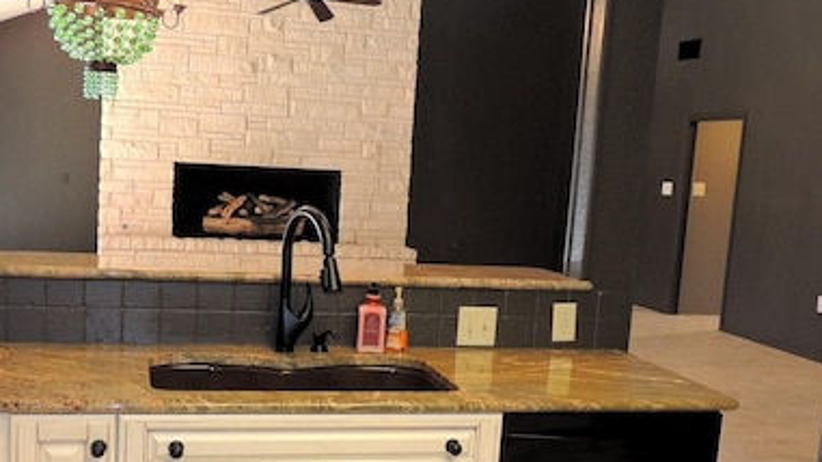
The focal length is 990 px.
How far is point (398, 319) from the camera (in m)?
2.725
